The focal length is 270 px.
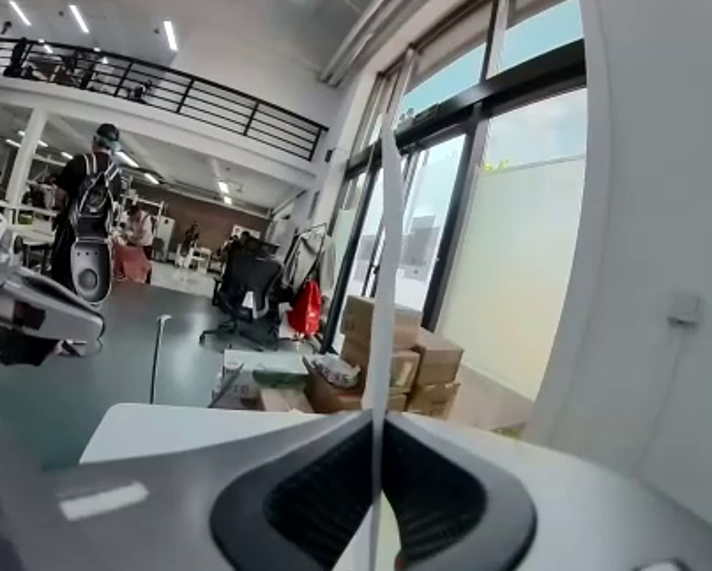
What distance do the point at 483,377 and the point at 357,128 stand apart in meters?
3.990

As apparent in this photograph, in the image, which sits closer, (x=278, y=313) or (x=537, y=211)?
(x=537, y=211)

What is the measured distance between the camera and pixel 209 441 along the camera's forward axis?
1.380ft

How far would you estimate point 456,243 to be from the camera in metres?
1.626

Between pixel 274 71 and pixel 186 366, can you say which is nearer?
pixel 186 366

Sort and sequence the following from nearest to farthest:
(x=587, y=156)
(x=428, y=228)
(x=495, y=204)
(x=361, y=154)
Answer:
(x=587, y=156) < (x=495, y=204) < (x=428, y=228) < (x=361, y=154)

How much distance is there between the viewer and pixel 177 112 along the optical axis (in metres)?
3.580

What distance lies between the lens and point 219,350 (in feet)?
7.939

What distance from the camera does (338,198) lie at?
3.944 meters

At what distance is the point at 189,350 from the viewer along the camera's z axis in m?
2.249

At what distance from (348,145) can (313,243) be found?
6.373ft

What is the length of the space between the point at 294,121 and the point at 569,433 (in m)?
5.396

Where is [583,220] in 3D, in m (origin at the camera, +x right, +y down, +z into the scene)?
(0.766, -0.220, 0.696)

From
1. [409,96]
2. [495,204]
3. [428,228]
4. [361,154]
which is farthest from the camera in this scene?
[361,154]

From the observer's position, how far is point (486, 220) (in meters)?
1.467

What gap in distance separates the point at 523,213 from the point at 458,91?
1.515m

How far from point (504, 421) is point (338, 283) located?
237.5 centimetres

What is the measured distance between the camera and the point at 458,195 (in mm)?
1660

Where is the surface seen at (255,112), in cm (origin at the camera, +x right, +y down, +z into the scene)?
(-182.3, -300.5, 405.5)

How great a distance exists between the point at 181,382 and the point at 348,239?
90.02 inches

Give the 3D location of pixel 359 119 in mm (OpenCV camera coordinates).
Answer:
(14, -2647, 3813)

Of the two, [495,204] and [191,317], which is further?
[191,317]

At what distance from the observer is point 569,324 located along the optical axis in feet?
2.266
